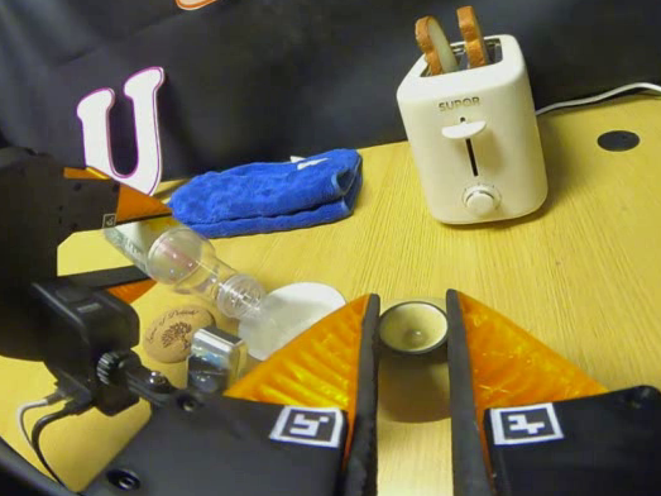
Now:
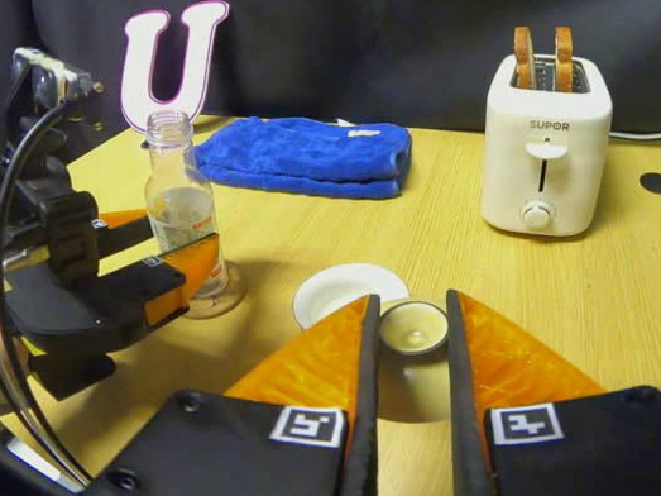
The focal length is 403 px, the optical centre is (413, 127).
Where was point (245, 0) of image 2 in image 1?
[175, 61]
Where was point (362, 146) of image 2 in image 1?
[308, 175]
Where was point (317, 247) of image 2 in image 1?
[275, 279]
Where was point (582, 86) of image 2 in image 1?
[496, 60]
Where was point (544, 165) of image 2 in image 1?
[469, 146]
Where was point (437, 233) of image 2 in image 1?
[392, 242]
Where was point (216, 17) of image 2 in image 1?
[154, 83]
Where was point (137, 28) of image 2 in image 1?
[87, 110]
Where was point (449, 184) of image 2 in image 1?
[400, 192]
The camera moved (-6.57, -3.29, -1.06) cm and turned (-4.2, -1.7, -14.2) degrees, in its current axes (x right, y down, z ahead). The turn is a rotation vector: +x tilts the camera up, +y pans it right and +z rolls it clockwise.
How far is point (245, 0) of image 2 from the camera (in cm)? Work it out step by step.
Same point in image 1: (175, 61)
Lens distortion: too large to triangulate
Estimated depth ≈ 65.0 cm
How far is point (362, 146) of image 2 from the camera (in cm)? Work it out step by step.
Same point in image 1: (308, 175)
Lens distortion: too large to triangulate
Estimated depth ≈ 58.0 cm
